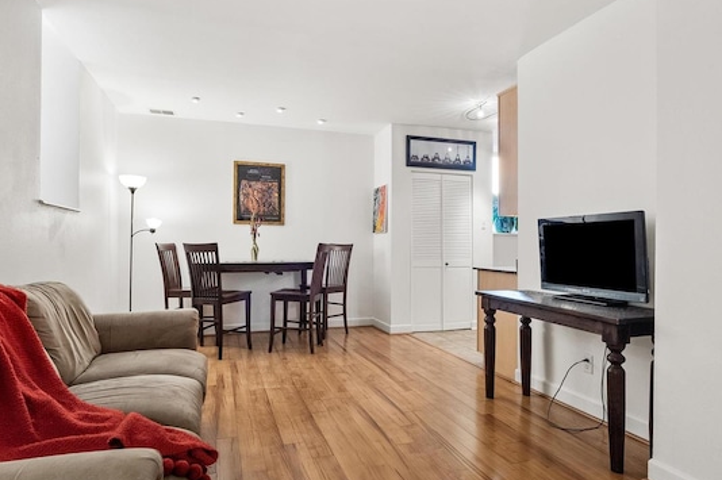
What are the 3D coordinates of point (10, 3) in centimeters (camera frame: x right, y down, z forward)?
(-181, -122, 239)

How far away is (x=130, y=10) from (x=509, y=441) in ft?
10.9

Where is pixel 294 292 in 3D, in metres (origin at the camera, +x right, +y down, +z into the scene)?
(-0.69, 0.55, 4.72)

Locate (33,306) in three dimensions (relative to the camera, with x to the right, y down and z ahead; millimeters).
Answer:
(-1378, 280, 1925)

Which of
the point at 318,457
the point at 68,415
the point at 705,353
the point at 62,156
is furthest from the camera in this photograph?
the point at 62,156

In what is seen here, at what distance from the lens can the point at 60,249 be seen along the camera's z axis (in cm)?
321

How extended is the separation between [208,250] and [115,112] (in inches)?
80.7

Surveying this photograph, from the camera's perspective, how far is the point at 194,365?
230 cm

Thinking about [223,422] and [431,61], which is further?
[431,61]

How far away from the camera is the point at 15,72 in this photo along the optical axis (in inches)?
94.9

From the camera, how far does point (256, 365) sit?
3937 mm

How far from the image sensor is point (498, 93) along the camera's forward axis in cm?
403

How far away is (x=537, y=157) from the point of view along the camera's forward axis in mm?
3206

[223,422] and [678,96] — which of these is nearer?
[678,96]

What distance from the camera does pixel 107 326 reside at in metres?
2.56

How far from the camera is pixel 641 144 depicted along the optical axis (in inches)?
96.1

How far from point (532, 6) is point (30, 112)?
9.68 ft

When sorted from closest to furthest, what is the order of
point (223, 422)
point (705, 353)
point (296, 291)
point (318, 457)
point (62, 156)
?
point (705, 353) < point (318, 457) < point (223, 422) < point (62, 156) < point (296, 291)

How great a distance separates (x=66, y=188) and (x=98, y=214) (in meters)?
0.91

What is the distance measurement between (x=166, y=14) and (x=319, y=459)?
2739mm

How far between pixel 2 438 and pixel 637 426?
280 cm

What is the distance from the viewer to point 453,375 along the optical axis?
3591 millimetres
